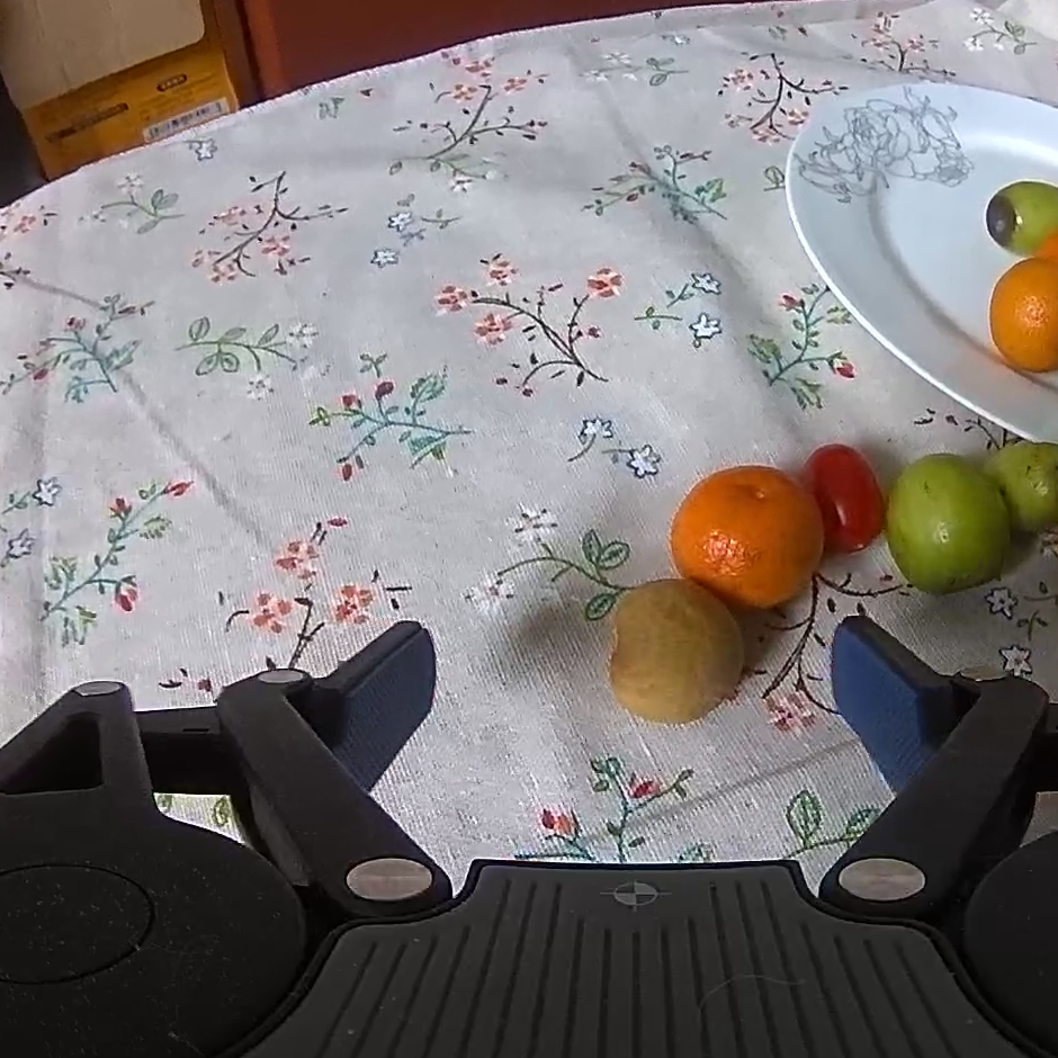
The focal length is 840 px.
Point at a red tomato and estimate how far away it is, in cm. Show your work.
Location: (845, 496)
Endpoints: (827, 444), (863, 549)
Size in pixels = √((863 - 827)² + (549 - 444)²) = 111 px
Physical size ≈ 2.7 cm
Depth = focal length · physical size / size in pixels = 840 · 2.7 / 111 = 20.4 cm
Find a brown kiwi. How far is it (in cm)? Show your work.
Location: (675, 649)
Endpoints: (677, 579), (677, 724)
Size in pixels = 724 - 579 = 145 px
Physical size ≈ 3.0 cm
Depth = focal length · physical size / size in pixels = 840 · 3.0 / 145 = 17.4 cm
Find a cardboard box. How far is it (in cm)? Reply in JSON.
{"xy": [108, 48], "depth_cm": 34.7}
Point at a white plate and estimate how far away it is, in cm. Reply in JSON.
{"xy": [895, 241], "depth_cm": 26.7}
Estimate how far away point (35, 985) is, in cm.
3.8
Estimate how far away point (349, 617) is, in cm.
18.2
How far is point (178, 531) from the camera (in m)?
0.191
